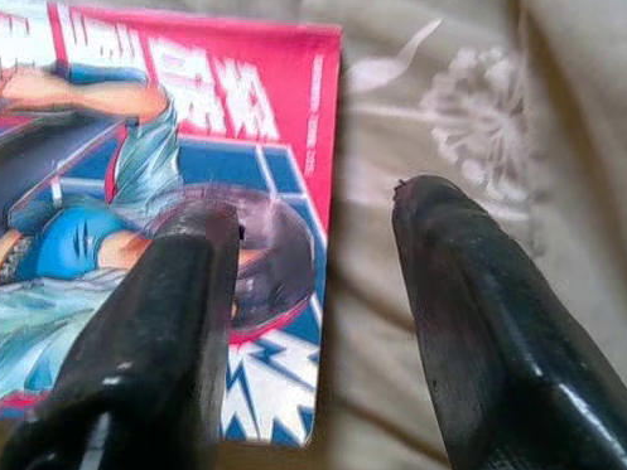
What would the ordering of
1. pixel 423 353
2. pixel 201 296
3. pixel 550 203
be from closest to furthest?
1. pixel 201 296
2. pixel 423 353
3. pixel 550 203

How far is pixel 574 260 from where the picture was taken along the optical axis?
0.162 meters

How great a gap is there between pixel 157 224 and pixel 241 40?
0.078 metres

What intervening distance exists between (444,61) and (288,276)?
0.330 feet

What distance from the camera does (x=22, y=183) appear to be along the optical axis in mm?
175

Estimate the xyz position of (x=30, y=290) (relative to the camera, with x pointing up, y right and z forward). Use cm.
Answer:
(-1.9, -9.5, 16.7)

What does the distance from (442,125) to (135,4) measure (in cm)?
12.8

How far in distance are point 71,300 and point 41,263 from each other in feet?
0.055

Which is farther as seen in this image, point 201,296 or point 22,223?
point 22,223

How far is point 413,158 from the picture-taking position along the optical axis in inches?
7.20

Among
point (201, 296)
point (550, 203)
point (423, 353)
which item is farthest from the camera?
point (550, 203)

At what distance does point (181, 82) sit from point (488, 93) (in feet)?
0.375

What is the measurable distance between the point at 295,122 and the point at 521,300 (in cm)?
13.8

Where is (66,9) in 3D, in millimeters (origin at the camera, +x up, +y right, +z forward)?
(89, -97, 193)

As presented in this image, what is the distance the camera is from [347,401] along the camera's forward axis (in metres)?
0.172

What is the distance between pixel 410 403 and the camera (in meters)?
0.169

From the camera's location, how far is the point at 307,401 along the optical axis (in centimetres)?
16.4

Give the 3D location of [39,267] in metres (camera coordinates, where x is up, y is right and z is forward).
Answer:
(-0.011, -0.092, 0.168)

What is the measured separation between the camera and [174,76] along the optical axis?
18.8 cm

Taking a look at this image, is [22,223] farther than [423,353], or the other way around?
[22,223]

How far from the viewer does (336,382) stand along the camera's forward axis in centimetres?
17.2

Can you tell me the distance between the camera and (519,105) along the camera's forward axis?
178mm
